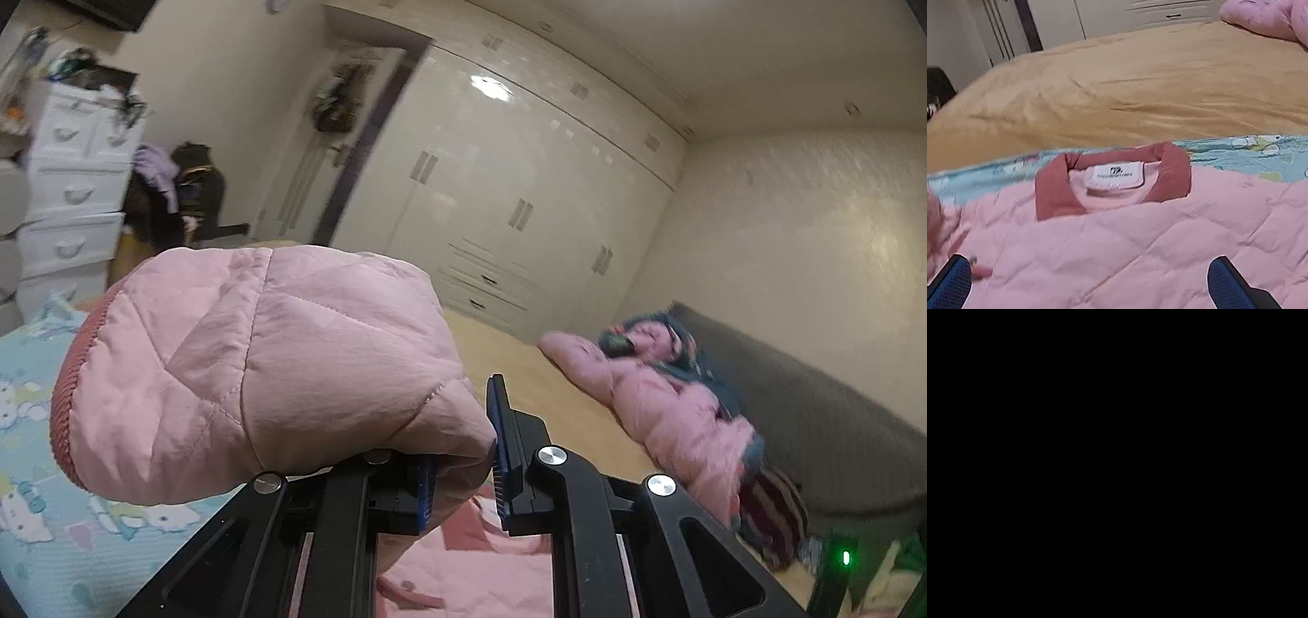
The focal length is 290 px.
the pink quilted jacket at (1116, 246) vs the darker pink collar at (1054, 189) closest: the pink quilted jacket
sensor-to-point (1268, 274) distance: 24.3cm
camera-to-tan bedspread at (1140, 84) distance: 80.8cm
point (1246, 216) depth (from camera): 28.8cm
